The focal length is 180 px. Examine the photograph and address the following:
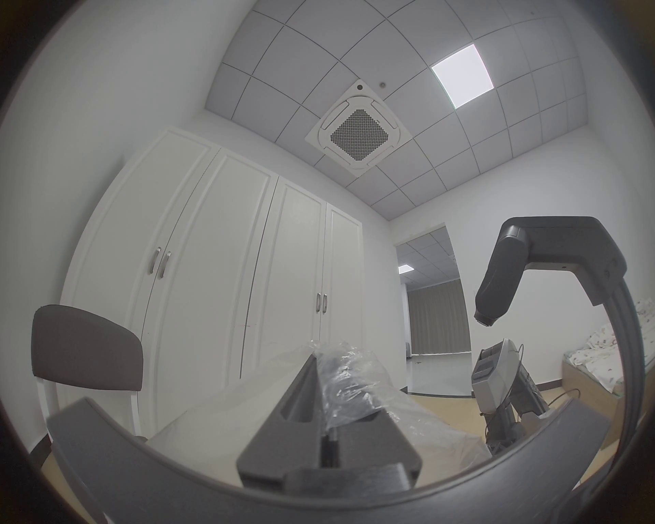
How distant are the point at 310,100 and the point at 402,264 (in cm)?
459.2

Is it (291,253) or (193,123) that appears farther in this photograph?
(193,123)

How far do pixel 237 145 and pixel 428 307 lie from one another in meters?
7.386

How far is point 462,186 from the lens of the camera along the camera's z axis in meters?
2.147

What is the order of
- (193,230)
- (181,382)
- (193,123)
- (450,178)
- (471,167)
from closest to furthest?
(181,382), (193,230), (193,123), (471,167), (450,178)

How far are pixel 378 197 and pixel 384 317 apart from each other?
1852 millimetres

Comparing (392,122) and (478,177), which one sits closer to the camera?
(392,122)

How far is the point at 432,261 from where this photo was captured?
15.381 ft

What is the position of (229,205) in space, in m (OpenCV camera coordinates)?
(-0.482, -0.284, 0.784)

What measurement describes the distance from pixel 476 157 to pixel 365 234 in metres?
1.926

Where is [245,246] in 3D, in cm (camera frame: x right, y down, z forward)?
(-38.6, -7.9, 78.6)

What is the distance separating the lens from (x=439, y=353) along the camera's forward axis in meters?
5.303

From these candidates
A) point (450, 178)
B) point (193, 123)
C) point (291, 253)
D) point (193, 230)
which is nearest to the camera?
point (193, 230)

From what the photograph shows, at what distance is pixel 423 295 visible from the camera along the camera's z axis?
21.494ft

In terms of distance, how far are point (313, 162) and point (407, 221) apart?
188.5cm

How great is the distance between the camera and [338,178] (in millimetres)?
2414

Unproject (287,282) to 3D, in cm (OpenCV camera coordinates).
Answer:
(-20.4, 9.6, 87.9)

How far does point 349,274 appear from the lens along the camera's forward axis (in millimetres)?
1197

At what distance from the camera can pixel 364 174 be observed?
7.541 ft

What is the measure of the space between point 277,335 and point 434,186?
9.375 feet

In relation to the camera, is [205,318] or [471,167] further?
[471,167]

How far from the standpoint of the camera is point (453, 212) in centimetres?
224.6

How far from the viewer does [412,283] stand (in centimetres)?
648.1
